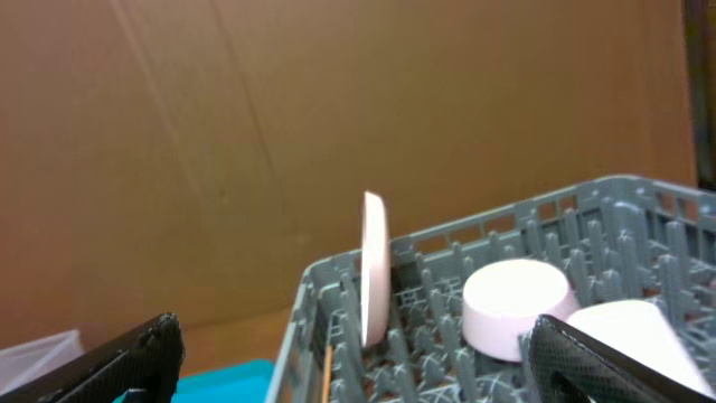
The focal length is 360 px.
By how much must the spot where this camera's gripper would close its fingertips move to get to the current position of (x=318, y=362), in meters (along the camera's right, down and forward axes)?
(-0.044, 0.161, 0.342)

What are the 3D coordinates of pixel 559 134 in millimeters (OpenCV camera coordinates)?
(331, -105, 583)

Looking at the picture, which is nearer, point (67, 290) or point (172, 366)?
point (172, 366)

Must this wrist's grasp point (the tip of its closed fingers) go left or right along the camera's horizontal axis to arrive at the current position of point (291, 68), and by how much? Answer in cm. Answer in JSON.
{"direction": "left", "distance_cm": 10.1}

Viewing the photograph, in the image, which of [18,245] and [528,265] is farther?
[18,245]

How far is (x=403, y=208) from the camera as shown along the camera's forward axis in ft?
2.050

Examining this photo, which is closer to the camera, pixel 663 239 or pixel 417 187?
pixel 663 239

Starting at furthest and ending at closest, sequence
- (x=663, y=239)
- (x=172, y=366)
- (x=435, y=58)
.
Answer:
(x=435, y=58)
(x=663, y=239)
(x=172, y=366)

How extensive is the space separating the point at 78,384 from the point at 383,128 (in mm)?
561

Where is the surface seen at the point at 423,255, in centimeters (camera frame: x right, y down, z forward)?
(10.5, 8.5, 55.5)

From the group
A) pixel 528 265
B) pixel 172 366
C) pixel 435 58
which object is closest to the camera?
pixel 172 366

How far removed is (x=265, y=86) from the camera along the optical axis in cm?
58.5

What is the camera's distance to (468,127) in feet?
1.924

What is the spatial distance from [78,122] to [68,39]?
132 millimetres

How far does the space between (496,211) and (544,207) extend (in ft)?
0.231

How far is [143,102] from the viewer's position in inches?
23.66

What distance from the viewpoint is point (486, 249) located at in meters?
0.537

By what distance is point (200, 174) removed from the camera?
2.060ft

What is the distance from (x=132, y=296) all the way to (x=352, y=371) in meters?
0.520

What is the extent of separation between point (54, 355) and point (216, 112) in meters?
0.432

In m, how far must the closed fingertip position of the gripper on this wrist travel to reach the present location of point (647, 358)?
0.221

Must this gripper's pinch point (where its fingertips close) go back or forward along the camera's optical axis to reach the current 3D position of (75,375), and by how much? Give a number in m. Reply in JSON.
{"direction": "back", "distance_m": 0.033}

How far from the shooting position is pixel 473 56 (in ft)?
1.836

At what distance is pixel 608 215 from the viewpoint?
0.506 metres

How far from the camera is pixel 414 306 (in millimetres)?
490

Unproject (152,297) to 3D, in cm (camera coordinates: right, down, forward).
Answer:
(-39.1, 18.8, 69.7)

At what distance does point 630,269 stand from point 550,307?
17.2cm
